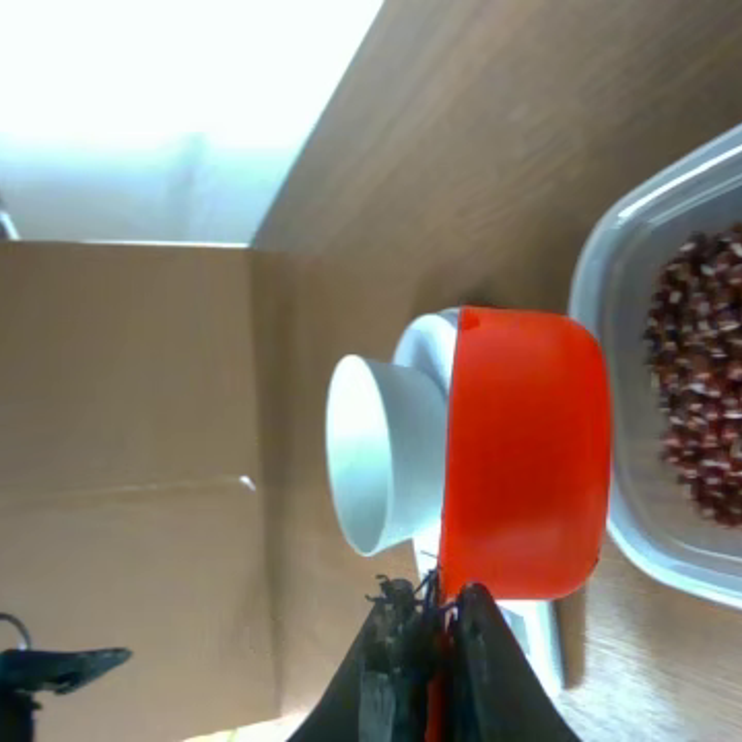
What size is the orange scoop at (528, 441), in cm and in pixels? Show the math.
Physical span ≈ 4.9 cm
Edges: (519, 597), (536, 313)
Apparent span = √((536 - 519)² + (597 - 313)²) = 285 px
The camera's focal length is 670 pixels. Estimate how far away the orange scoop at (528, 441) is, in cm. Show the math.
Depth = focal length × physical span / apparent span = 670 × 4.9 / 285 = 11.5 cm
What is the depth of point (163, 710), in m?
1.05
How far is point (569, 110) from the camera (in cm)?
34.0
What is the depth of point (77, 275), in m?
1.07
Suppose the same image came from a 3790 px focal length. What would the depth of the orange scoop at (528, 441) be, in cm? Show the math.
Depth = focal length × physical span / apparent span = 3790 × 4.9 / 285 = 65.2 cm
